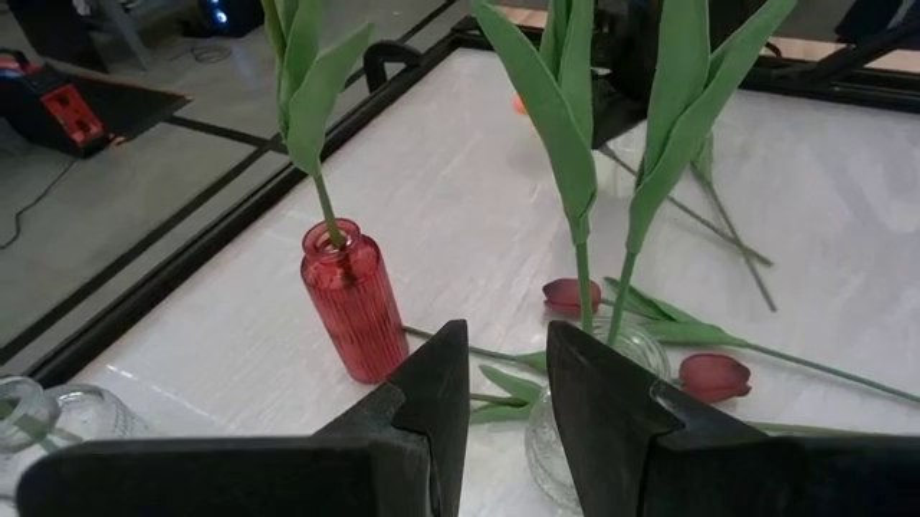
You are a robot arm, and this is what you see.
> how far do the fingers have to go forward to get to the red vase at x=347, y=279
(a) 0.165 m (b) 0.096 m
a
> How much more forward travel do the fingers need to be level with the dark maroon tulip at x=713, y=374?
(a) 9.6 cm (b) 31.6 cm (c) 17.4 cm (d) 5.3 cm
c
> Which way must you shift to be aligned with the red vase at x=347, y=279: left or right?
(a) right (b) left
b
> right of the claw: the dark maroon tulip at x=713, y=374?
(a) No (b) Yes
b
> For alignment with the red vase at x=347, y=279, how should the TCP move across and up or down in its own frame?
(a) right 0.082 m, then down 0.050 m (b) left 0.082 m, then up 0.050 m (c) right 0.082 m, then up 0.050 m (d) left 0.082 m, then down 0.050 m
d
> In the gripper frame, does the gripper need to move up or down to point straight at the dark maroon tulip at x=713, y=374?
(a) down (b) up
a
